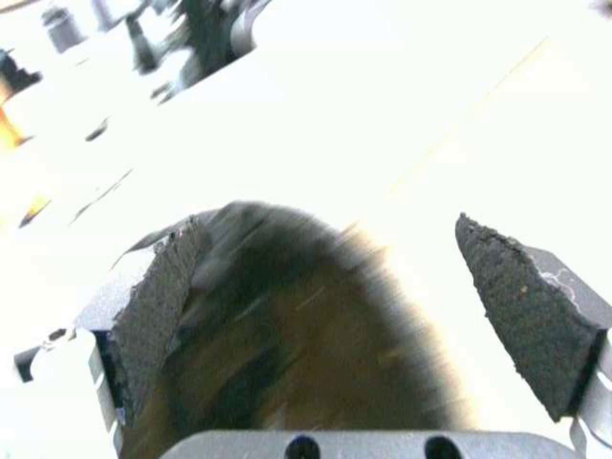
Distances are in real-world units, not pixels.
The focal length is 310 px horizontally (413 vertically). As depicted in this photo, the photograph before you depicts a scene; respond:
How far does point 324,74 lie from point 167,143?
36.0cm

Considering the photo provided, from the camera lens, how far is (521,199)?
2.619 feet

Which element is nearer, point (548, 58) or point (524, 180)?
point (524, 180)

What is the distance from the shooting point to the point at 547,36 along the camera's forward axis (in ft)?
4.406

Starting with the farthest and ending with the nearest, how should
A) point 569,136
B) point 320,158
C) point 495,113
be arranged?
point 495,113 > point 569,136 > point 320,158

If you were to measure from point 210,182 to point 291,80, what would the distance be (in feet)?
0.763

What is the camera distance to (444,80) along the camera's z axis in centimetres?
98.4

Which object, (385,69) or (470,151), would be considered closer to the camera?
(385,69)

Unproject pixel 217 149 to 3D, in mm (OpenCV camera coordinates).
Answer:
(-170, -115, 588)

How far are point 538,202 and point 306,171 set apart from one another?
0.587 meters

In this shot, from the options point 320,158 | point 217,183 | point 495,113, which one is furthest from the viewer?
point 495,113

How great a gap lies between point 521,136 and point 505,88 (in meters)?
0.312

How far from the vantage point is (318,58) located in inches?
26.81

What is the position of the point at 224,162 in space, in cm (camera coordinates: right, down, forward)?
(-15.9, -9.8, 60.4)

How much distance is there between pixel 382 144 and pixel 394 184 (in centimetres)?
12.1

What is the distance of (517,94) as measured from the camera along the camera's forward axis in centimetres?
113.9

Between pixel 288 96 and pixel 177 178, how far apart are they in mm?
260

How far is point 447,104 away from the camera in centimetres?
101.9

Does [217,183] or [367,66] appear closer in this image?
[217,183]

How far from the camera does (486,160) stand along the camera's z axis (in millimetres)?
940

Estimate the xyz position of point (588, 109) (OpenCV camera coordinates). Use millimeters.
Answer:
(874, -280, 962)

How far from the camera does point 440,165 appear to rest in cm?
99.0

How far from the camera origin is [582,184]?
30.61 inches
